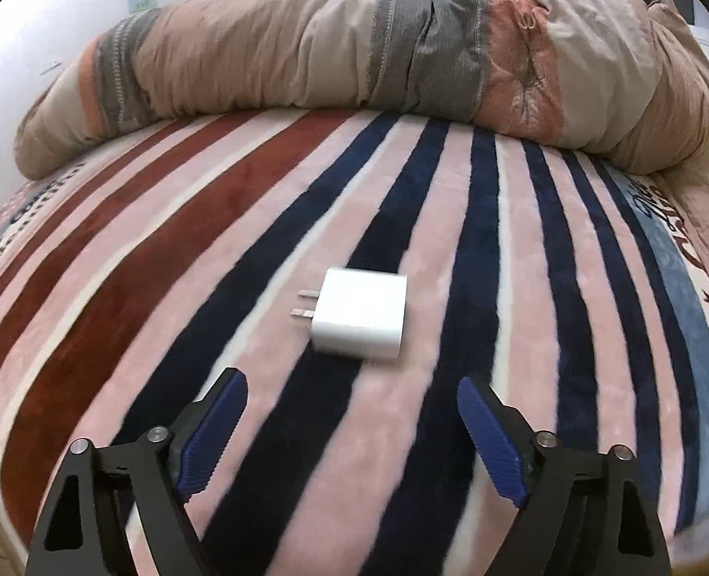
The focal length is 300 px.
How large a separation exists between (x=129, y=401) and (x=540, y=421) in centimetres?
22.2

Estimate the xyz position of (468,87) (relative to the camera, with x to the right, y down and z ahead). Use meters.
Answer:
(0.152, -0.267, 0.321)

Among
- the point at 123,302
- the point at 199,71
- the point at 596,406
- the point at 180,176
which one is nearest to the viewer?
the point at 596,406

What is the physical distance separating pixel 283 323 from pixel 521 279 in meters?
0.158

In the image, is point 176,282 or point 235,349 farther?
point 176,282

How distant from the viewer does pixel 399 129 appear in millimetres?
363

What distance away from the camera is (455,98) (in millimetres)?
342

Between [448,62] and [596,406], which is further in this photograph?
[448,62]

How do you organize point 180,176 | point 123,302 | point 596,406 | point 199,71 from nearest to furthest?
point 596,406
point 123,302
point 180,176
point 199,71

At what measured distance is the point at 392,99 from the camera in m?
0.372

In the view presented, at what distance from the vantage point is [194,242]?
21.4 centimetres

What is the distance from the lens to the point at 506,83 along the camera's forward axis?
0.302 m

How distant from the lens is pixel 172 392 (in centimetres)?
13.5

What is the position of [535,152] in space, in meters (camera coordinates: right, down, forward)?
(0.252, -0.189, 0.339)

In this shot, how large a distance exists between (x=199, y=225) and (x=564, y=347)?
28.3 cm

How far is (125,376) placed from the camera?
0.138 meters

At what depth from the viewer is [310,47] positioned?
0.313 metres

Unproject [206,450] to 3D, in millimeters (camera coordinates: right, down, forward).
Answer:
(-44, 48, 73)

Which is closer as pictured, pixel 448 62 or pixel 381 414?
pixel 381 414

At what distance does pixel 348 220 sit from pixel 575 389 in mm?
195

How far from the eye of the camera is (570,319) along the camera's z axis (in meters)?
0.163

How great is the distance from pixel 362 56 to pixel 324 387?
392 millimetres

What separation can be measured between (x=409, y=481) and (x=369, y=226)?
17.1 cm
